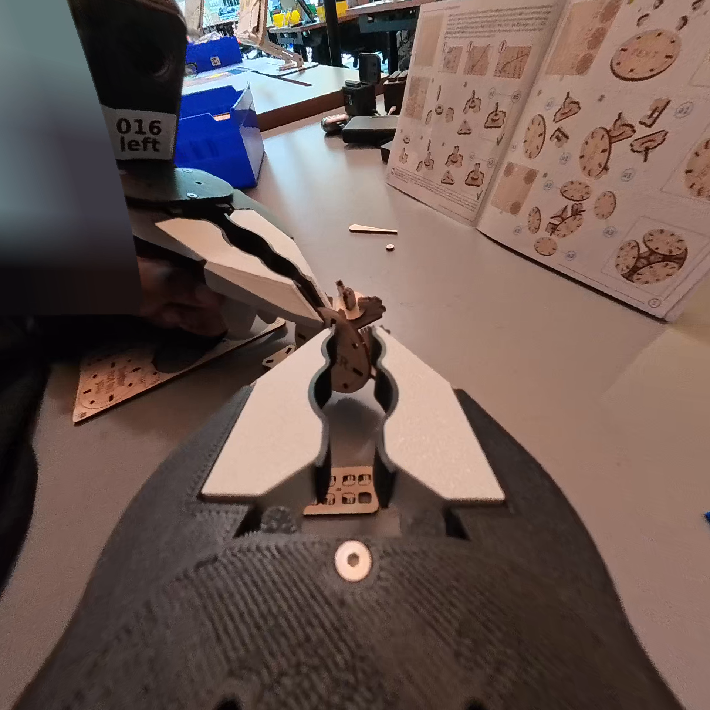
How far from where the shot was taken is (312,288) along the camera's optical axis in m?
0.16

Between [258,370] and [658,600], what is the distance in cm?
25.4

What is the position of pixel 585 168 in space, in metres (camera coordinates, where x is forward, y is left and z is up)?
(0.226, -0.175, 0.142)

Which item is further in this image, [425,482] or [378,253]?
[378,253]

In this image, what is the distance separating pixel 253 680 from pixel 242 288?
0.14 metres

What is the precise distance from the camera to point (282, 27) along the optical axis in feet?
10.82

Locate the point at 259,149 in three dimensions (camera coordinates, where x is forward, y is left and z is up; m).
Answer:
(0.545, 0.174, 0.377)

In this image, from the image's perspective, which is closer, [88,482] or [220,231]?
[220,231]

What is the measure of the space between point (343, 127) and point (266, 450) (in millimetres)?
688

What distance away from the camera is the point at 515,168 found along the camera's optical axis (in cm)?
27.1

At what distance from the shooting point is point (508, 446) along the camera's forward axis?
0.245ft

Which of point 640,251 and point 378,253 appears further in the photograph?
point 378,253

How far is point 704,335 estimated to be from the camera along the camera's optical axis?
0.663ft

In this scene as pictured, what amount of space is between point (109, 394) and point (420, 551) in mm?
283

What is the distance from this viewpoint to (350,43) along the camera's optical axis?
261.7cm

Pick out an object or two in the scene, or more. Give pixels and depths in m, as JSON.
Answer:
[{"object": "wooden disc", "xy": [347, 364], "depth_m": 0.162}]

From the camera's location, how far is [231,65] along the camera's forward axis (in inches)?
60.33

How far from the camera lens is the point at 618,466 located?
0.16 metres
